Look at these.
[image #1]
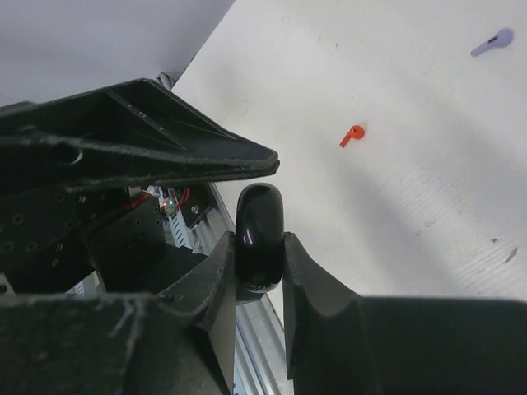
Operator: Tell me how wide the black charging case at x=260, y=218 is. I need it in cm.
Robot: Roughly 2.0 cm.
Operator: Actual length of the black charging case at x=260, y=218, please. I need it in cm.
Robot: Roughly 4.6 cm.
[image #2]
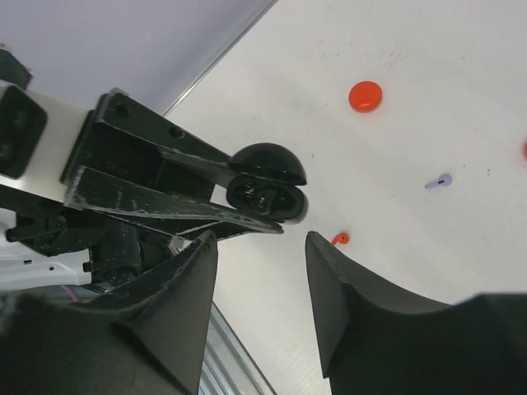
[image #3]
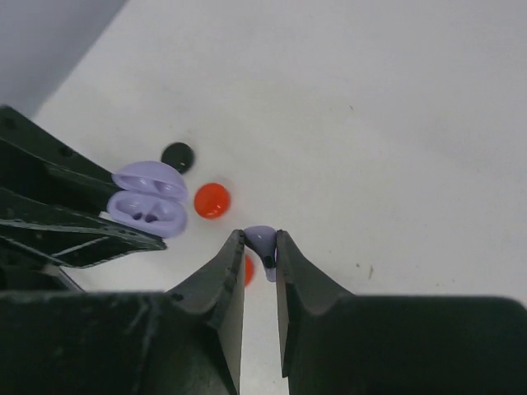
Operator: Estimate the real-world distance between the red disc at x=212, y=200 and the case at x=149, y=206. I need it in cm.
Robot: Roughly 21.7 cm.
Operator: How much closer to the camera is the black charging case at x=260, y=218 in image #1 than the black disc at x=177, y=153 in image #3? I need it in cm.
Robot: 32.7 cm.
